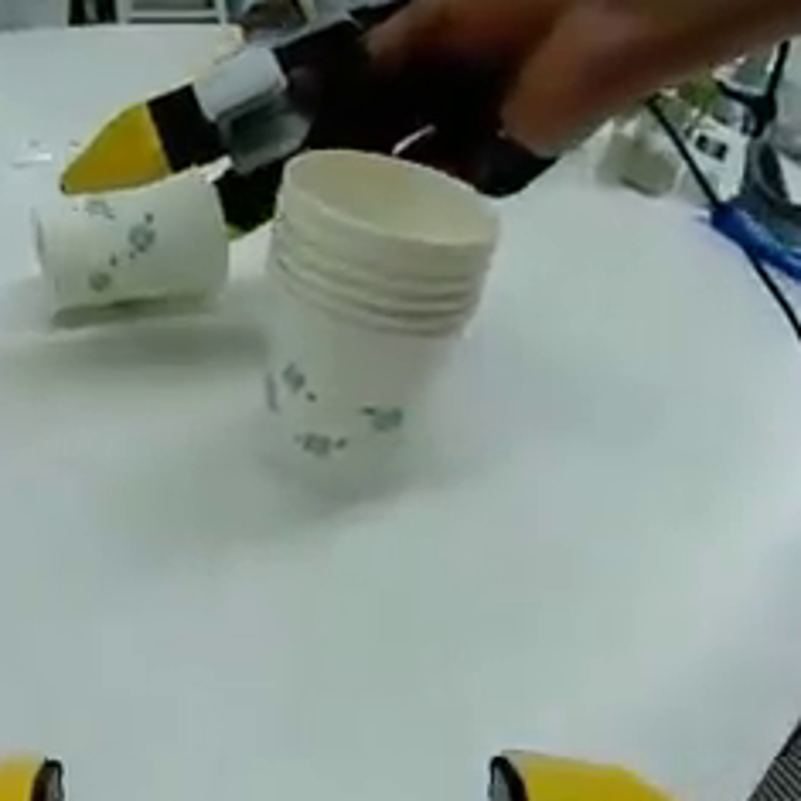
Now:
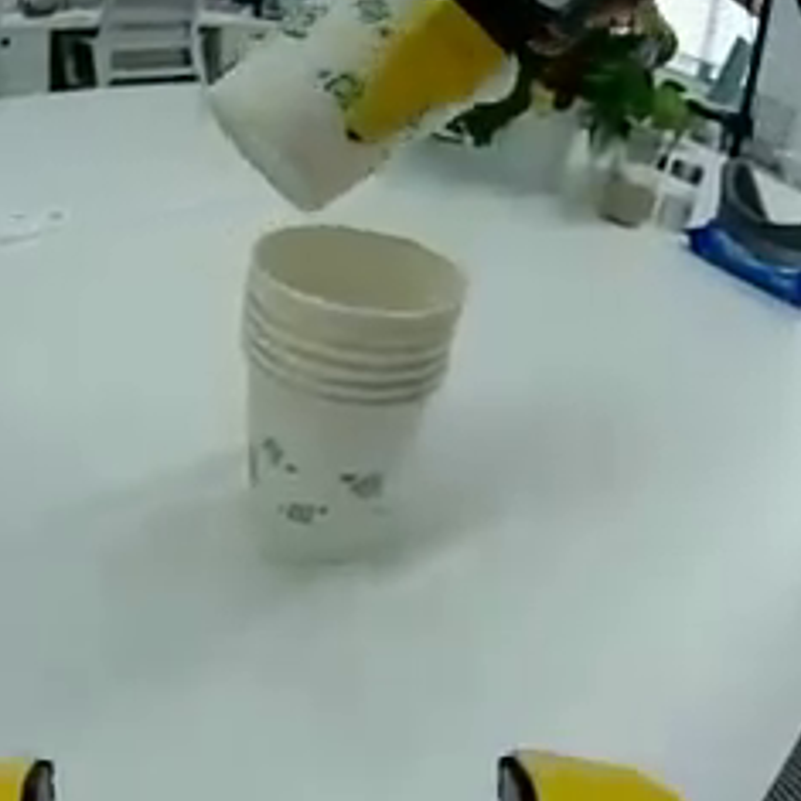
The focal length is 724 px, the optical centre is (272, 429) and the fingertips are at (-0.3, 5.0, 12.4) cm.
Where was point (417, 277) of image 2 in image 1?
[450, 208]
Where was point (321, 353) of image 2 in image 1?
[349, 275]
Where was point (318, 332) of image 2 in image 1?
[348, 254]
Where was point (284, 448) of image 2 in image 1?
[305, 374]
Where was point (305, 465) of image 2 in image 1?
[325, 393]
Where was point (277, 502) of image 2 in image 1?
[294, 432]
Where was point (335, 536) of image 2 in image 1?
[351, 468]
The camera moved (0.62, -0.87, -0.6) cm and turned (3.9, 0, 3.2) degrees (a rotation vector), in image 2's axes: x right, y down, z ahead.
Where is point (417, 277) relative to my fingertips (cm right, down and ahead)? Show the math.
Same point in image 1: (450, 208)
Lens distortion: too large to triangulate
Estimated depth: about 26.4 cm
Right of the camera: about 5.4 cm
Down from the camera: about -5.7 cm
Offset = (right, down, depth) - fingertips = (5.4, -5.7, 26.4) - (-0.3, 5.0, 12.4) = (5.7, -10.7, 14.0) cm
Is that point where the fingertips would close? no
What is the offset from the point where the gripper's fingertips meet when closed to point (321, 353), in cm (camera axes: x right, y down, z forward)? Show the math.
Same point in image 1: (349, 275)
Lens distortion: small
Corrected for the turn = (349, 275) rotated by (-3.9, 0, -3.2) degrees = (341, 322)
Shift in y = 322 - 353 = -31 px
Pixels from centre = 322 - 429 = -107 px
Depth = (focal length * move down - pixels from centre * move ahead) / shift = (724 * (-0.87) - (-107) * (-0.6)) / (-31) = (-629.88 - 64.2) / (-31) = -694.08 / (-31) = 22.4 cm
Right of the camera = (x - centre x) * depth / focal length = (321 - 272) * 22.4 / 724 = 1.5 cm
Down from the camera = (y - centre y) * depth / focal length = (353 - 429) * 22.4 / 724 = -2.4 cm
Offset = (right, down, depth) - fingertips = (1.5, -2.4, 22.4) - (-0.3, 5.0, 12.4) = (1.8, -7.4, 10.0) cm
Is that point where the fingertips would close? no
